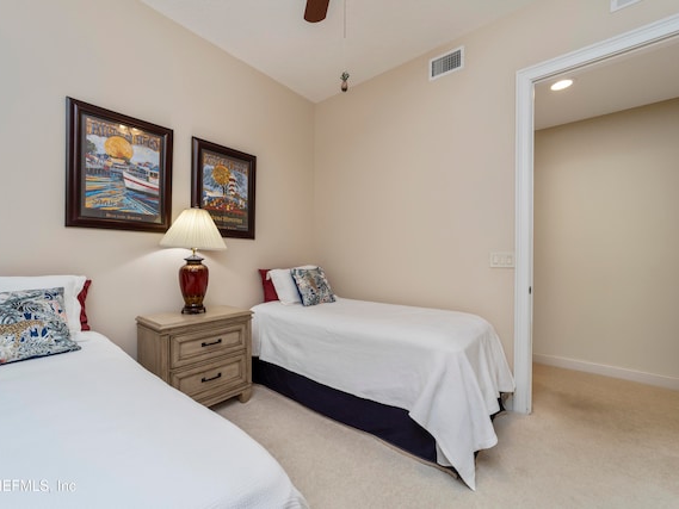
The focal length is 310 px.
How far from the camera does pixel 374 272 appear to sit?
305 cm

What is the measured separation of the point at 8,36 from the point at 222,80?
1.32m

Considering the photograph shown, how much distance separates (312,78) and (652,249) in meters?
3.49

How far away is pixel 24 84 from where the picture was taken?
1.60m

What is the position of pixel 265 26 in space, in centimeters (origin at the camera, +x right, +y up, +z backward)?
(-58, 177, -235)

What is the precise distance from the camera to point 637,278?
287 cm

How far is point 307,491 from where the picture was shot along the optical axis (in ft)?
4.61

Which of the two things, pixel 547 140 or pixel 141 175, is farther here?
pixel 547 140

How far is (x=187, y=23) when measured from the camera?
7.49 feet

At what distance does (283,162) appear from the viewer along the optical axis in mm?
3190

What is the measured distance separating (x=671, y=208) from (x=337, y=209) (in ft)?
9.56

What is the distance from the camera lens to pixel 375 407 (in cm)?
184

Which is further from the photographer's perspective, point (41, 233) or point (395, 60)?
point (395, 60)

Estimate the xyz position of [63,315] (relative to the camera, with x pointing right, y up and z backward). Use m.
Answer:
(-1.36, -0.30, -1.44)

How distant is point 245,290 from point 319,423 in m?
1.33

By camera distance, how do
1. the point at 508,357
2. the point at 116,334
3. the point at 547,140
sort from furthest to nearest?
the point at 547,140
the point at 508,357
the point at 116,334

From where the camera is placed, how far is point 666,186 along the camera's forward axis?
275 centimetres

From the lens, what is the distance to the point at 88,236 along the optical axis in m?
1.84

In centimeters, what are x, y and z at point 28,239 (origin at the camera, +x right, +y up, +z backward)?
(-174, 9, -162)

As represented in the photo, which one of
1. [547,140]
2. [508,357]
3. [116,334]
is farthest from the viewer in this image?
[547,140]

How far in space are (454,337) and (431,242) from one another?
44.0 inches

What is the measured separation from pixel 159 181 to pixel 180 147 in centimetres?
35
